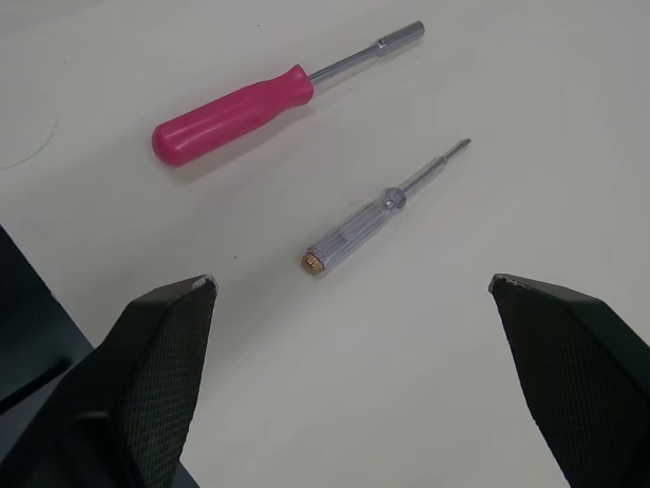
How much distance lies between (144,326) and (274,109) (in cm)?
17.5

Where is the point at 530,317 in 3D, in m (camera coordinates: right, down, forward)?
(0.043, 0.015, 0.086)

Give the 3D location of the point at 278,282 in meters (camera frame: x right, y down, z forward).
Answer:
(-0.025, 0.021, 0.221)

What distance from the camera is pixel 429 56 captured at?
0.277 meters

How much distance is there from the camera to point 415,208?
0.839 feet

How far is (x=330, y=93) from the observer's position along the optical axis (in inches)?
9.84

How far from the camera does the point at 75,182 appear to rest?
0.198 meters

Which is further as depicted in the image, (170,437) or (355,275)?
(355,275)

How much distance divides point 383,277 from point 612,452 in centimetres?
17.9

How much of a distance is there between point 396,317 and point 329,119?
122 millimetres

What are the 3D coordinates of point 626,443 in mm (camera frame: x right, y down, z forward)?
(44, 29, 60)

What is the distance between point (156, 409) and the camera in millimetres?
65

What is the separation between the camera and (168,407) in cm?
6.9

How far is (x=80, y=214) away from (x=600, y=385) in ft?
0.691

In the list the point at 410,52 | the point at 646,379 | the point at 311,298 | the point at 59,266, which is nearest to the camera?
the point at 646,379

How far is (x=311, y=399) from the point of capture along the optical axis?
0.214 meters

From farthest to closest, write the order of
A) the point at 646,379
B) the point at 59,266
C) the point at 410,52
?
the point at 410,52
the point at 59,266
the point at 646,379

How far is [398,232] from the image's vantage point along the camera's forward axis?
0.817ft

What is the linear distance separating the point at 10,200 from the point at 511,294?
0.692 ft

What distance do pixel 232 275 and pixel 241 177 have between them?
0.053 metres

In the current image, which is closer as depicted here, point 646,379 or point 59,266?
point 646,379

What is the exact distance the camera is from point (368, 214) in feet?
0.793

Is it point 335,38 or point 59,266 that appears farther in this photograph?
point 335,38
